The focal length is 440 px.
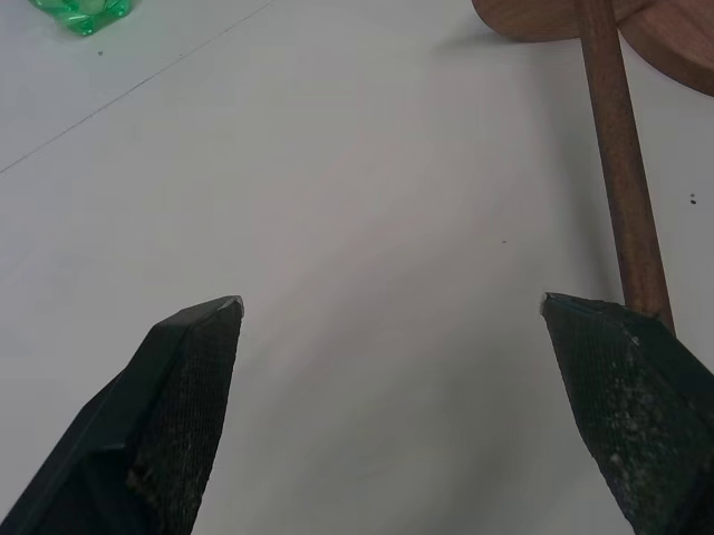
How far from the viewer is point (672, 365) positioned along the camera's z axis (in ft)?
0.211

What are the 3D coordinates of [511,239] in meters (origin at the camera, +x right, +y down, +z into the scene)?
(0.059, -0.012, 0.169)

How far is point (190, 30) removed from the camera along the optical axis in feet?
0.916

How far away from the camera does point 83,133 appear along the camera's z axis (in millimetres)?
256

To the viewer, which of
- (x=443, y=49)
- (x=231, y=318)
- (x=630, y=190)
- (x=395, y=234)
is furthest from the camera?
(x=443, y=49)

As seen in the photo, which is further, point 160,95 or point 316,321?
point 160,95

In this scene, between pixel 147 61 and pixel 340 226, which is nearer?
pixel 340 226

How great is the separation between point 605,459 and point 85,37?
0.371 m

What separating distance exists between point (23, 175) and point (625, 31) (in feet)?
1.056

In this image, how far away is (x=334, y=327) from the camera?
163 mm

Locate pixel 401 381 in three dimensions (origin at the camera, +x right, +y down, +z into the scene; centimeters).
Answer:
(1.4, 3.7, 14.4)

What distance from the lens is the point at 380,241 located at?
0.181m

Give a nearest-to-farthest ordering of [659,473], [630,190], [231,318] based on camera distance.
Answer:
[659,473], [231,318], [630,190]

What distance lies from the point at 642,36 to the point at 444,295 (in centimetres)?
15.1

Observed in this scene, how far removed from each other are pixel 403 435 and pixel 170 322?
0.269 feet

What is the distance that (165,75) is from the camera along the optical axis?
264 mm

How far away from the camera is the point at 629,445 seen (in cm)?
7.0

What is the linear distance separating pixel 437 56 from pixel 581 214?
113 millimetres

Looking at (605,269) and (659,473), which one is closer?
(659,473)

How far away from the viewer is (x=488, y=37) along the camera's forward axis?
22.2 centimetres

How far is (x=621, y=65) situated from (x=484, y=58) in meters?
0.074

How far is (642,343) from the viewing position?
0.069m

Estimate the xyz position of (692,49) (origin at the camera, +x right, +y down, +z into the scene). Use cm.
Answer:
(14.3, -9.4, 18.5)
